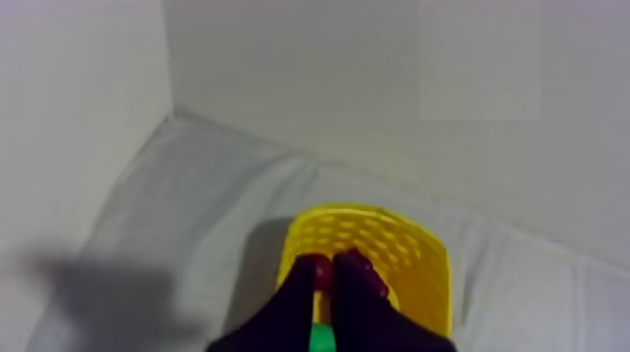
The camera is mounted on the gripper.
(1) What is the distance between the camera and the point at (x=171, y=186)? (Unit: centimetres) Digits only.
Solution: 53.0
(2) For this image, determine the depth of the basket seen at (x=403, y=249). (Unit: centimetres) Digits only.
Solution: 45.6
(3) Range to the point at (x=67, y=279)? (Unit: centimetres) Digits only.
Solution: 40.6
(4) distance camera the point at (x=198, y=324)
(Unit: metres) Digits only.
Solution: 0.416
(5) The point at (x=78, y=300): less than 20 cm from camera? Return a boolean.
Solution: False
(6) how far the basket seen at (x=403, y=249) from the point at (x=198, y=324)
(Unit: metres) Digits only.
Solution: 0.281
